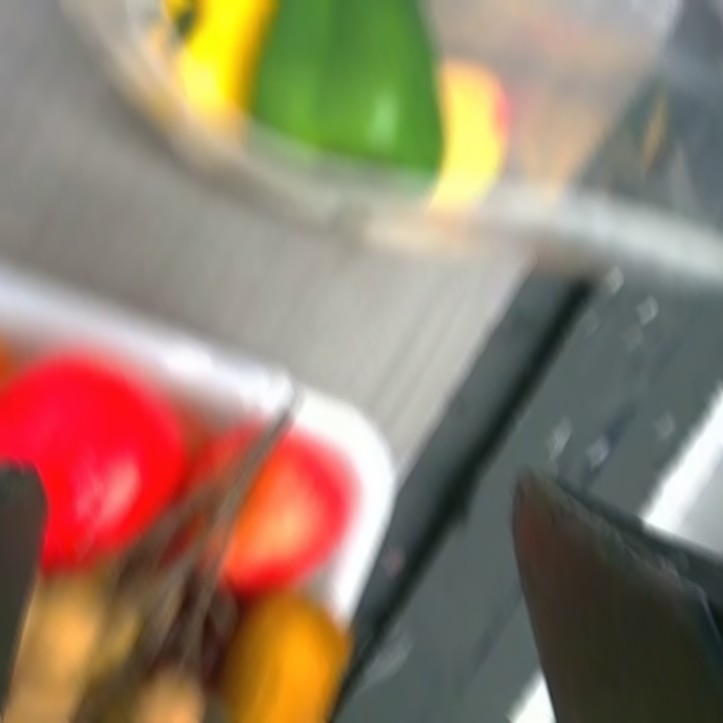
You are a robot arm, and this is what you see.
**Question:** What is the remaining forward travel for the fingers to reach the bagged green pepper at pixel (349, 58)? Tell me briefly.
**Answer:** The bagged green pepper at pixel (349, 58): 19.6 centimeters.

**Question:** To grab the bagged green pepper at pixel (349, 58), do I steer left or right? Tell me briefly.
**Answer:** From what I can see, right.

